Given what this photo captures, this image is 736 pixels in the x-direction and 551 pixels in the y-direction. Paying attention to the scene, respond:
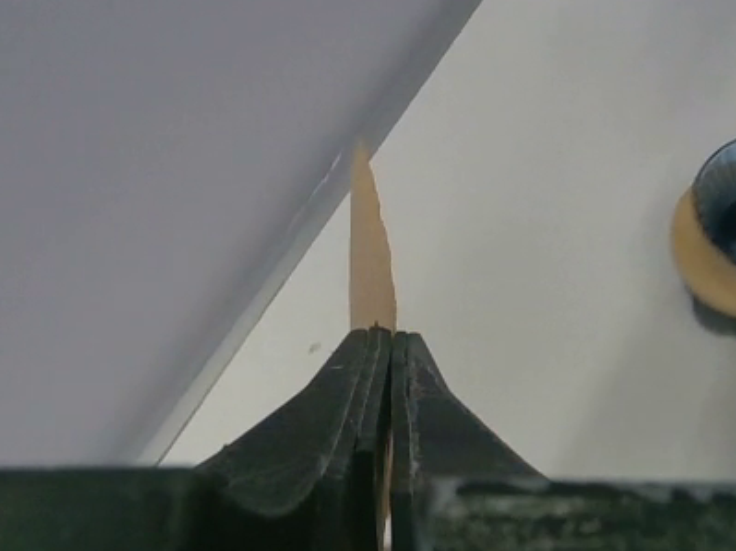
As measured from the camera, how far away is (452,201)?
683mm

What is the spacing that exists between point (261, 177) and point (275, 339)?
0.502 ft

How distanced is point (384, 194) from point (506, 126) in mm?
137

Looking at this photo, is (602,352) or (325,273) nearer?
(602,352)

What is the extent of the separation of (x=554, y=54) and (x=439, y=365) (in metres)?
0.341

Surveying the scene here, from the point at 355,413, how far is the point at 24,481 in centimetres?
6.4

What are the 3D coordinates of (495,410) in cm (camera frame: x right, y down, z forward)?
(10.4, 10.9, 58.4)

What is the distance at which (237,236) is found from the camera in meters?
0.691

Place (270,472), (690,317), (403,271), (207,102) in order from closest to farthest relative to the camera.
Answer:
1. (270,472)
2. (690,317)
3. (207,102)
4. (403,271)

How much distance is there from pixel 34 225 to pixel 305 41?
0.280 metres

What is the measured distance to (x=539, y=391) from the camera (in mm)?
576

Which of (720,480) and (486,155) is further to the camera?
(486,155)

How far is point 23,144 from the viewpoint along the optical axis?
0.496m

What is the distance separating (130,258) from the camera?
0.607m

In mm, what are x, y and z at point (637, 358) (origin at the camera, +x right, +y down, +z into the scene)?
(213, 66, 559)

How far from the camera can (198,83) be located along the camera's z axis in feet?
1.912

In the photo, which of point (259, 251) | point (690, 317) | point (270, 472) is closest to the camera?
point (270, 472)

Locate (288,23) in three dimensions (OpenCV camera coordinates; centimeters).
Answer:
(-6.8, -21.9, 62.6)

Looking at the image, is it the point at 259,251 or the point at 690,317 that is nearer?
the point at 690,317

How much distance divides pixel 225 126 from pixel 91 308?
0.187 meters

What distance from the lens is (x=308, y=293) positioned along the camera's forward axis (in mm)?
700

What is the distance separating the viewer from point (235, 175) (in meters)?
0.656

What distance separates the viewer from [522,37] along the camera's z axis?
0.738 meters
